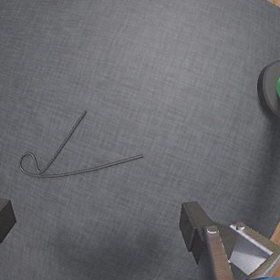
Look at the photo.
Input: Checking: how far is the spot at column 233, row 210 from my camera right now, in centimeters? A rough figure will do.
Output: 28 centimeters
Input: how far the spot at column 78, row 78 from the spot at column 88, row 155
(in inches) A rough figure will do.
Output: 4 inches
